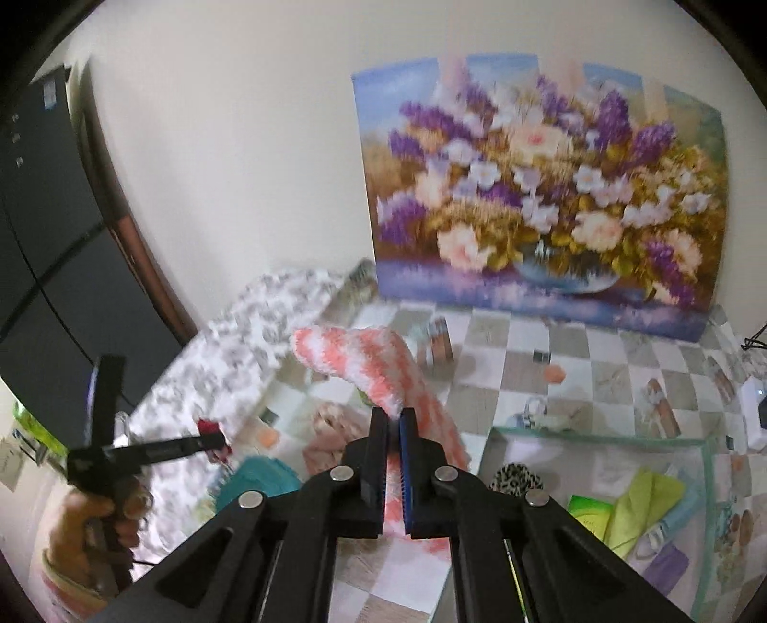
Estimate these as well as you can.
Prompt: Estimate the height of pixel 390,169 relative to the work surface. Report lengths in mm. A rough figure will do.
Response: 216 mm

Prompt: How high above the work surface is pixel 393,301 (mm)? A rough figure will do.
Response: 0 mm

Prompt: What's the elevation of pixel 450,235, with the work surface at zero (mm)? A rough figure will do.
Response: 113 mm

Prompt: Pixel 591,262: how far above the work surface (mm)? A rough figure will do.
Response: 94 mm

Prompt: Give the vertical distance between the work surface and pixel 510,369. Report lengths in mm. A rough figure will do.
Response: 0 mm

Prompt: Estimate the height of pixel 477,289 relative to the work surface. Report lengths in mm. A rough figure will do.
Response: 32 mm

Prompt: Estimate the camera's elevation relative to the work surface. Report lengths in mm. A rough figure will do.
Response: 301 mm

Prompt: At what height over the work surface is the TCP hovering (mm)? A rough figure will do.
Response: 188 mm

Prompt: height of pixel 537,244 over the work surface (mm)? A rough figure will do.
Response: 109 mm

